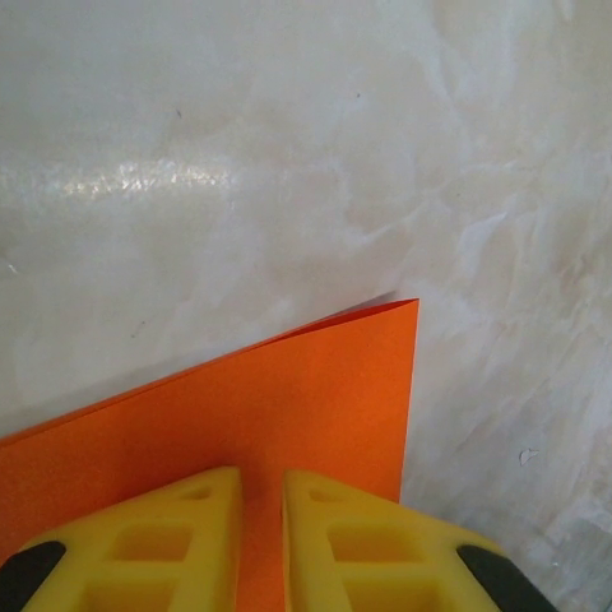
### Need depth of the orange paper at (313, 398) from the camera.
roughly 98 millimeters

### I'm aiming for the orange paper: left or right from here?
right

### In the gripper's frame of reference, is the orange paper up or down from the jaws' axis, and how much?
up: 13 millimeters

